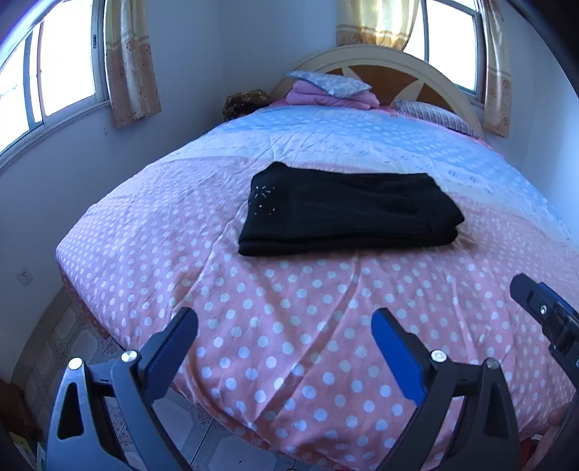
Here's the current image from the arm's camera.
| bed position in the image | (289, 326) |
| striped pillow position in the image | (430, 113) |
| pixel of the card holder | No card holder in this image |
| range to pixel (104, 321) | 193 mm |
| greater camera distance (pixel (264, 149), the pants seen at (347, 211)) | Pixel (264, 149) |
